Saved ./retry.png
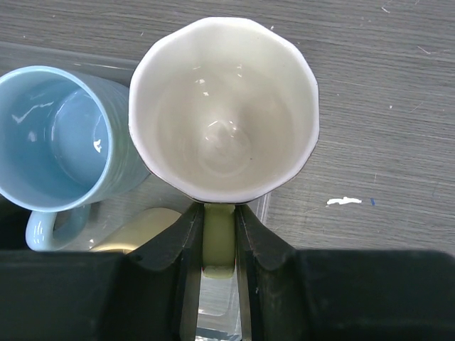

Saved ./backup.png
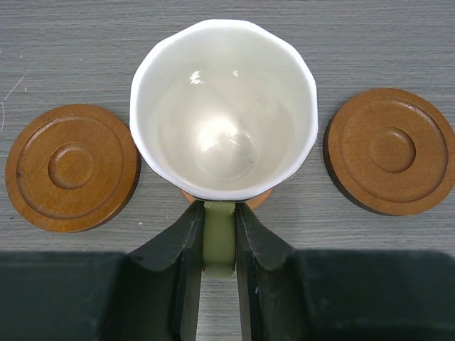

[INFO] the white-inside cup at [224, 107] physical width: 3.2 inches
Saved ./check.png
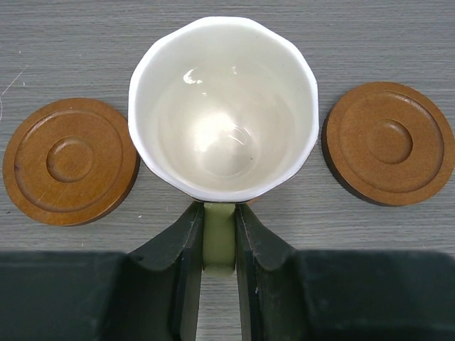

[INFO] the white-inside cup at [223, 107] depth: 6.0 inches
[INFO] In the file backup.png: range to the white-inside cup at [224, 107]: 6.0 inches
